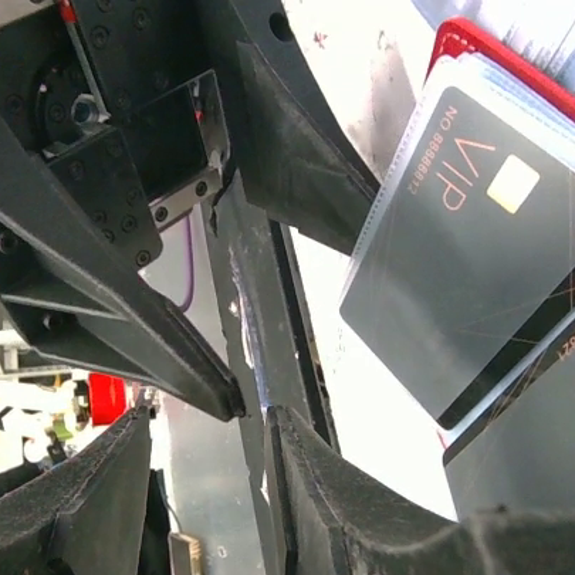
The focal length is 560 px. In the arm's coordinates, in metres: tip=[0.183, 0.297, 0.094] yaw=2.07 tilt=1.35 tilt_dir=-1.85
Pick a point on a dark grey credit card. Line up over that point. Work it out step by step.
Dark grey credit card: pixel (491, 242)
Going straight down, the gripper lands at: (427, 398)
Offset right in the picture: about 0.029 m
Offset up in the picture: about 0.045 m
Picture right, in the arm's axes = (cos(yaw), sin(yaw)) = (cos(2.07), sin(2.07)) = (-0.479, 0.878)
Picture up, in the arm's axes = (-sin(yaw), cos(yaw)) = (-0.878, -0.479)
Move = offset right * picture right + offset up * picture up = 0.029 * (-0.479, 0.878) + 0.045 * (-0.878, -0.479) = (-0.053, 0.004) m
Goal = tip + move = (0.183, 0.297) + (-0.053, 0.004) = (0.130, 0.301) m
Distance to move = sqrt((-0.053)^2 + 0.004^2) = 0.053 m
Already lined up (within 0.02 m)? 0.053 >= 0.02, so no
